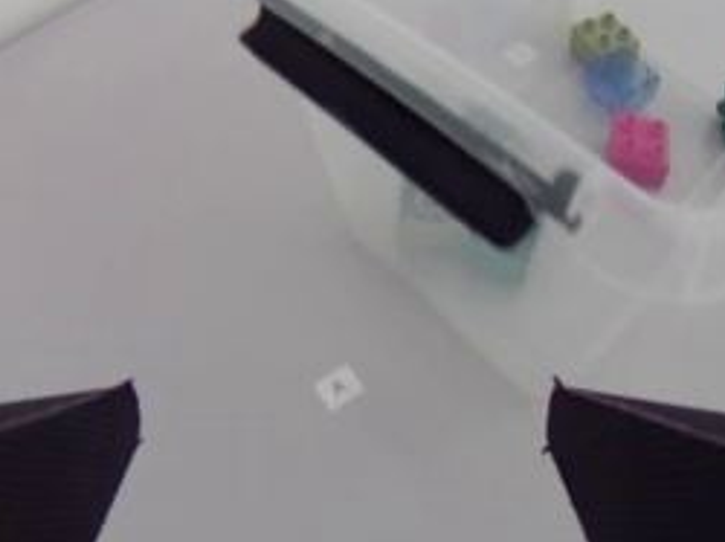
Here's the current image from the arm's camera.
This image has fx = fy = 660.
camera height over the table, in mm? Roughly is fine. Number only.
277
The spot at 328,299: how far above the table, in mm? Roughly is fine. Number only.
0
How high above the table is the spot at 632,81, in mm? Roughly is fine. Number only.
18
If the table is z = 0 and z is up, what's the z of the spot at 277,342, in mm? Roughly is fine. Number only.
0
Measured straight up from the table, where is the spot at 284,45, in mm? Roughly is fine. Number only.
159
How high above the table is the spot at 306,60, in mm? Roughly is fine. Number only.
159
